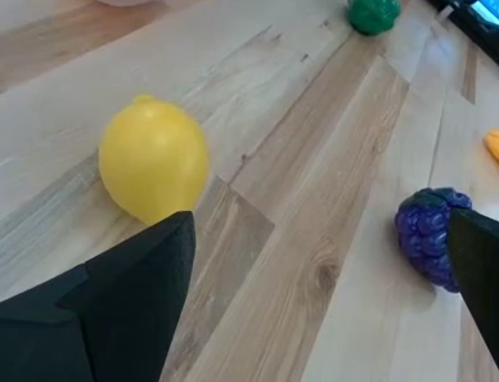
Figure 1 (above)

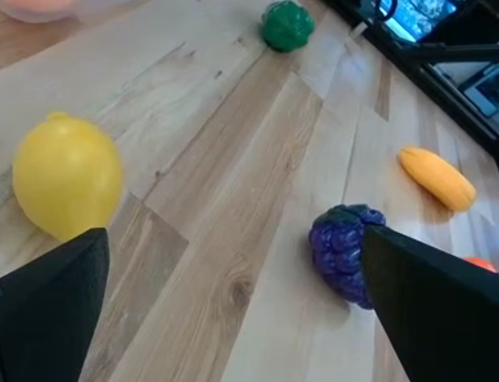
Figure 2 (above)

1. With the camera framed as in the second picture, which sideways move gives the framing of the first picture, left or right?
left
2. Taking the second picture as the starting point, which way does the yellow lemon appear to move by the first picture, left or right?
right
